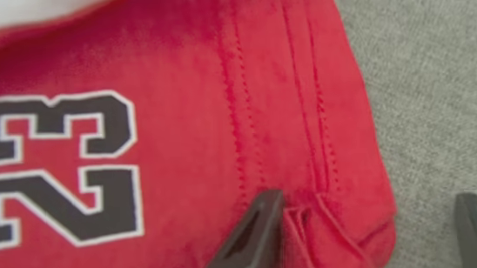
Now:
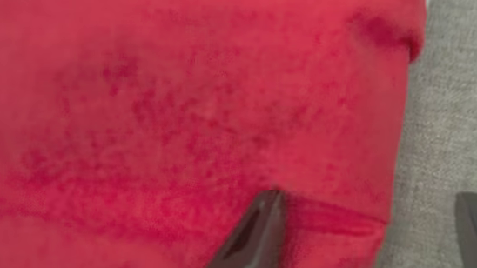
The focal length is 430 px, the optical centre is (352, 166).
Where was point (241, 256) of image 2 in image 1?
on the gripper
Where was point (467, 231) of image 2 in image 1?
on the gripper
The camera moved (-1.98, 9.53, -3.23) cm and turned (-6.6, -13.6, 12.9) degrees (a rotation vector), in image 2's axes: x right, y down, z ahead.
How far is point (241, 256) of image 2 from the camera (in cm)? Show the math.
Same point in image 1: it moves with the camera, so can't triangulate
Depth ≈ 8.3 cm
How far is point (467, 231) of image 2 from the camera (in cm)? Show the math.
Same point in image 1: it moves with the camera, so can't triangulate
Depth ≈ 9.5 cm
